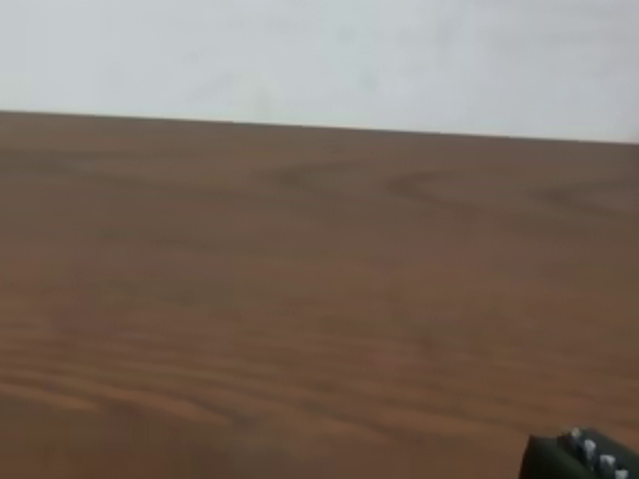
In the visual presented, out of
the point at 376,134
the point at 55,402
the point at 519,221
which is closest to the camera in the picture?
the point at 55,402

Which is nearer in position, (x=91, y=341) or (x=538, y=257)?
(x=91, y=341)

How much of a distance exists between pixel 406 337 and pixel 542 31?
1.041 feet

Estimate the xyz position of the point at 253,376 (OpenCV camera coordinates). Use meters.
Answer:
(-0.034, 0.069, 0.353)

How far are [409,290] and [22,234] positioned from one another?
25.2 cm

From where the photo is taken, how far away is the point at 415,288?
1.401 ft

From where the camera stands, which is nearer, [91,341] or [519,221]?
[91,341]

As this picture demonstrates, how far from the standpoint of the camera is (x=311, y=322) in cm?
39.2

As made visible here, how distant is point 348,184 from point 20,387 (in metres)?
0.285

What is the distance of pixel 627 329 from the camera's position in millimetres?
406

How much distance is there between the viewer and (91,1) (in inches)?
22.32

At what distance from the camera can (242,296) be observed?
407 mm

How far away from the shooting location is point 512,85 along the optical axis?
60.1 centimetres

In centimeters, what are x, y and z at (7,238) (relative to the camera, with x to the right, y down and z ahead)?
(-20.7, -0.1, 44.4)

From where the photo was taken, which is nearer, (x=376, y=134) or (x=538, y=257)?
(x=538, y=257)

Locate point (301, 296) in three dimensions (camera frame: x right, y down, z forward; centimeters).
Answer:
(-1.2, 3.3, 41.1)

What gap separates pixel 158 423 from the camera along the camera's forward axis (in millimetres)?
321

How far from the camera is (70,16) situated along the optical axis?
0.574 metres

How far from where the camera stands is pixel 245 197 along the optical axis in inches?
20.00

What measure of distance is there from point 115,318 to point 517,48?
0.392 m

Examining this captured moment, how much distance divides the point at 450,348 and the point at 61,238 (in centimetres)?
25.4

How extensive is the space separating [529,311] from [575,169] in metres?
0.203

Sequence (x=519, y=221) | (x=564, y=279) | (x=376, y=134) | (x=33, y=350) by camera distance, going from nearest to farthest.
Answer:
(x=33, y=350) < (x=564, y=279) < (x=519, y=221) < (x=376, y=134)
